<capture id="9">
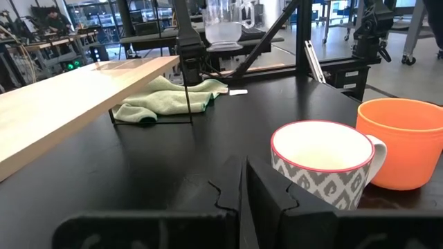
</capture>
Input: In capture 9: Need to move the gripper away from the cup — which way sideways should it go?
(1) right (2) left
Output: 2
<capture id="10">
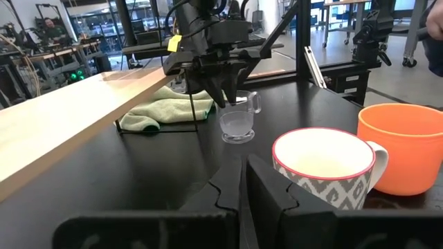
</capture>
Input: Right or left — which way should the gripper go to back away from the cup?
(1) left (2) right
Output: 1
